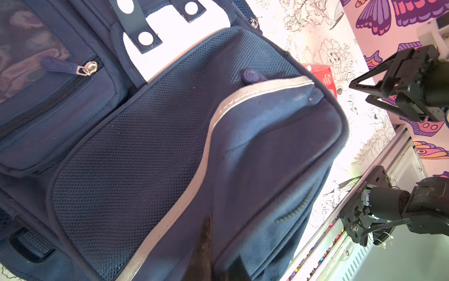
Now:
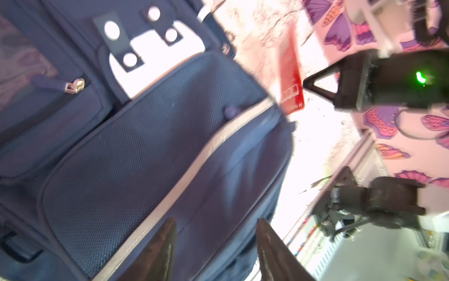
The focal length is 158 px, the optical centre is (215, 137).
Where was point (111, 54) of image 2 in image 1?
[124, 33]
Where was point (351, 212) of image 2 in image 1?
[384, 217]
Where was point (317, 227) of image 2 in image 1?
[345, 231]
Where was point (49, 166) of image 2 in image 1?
[60, 157]
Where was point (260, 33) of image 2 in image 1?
[286, 14]
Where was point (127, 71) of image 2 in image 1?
[142, 51]
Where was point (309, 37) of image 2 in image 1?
[340, 19]
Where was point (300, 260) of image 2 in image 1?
[325, 268]
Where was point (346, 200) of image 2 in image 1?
[378, 203]
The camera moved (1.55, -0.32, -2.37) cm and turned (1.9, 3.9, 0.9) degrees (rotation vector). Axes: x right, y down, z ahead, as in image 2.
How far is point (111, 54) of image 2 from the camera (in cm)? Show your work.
Same point in image 1: (124, 33)
Lens distortion: small, but non-square pixels can throw off triangulation
Estimated depth ≈ 17.2 cm
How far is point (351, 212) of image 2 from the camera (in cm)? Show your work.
Same point in image 1: (384, 217)
Lens distortion: small, but non-square pixels can throw off triangulation
Estimated depth ≈ 36.8 cm
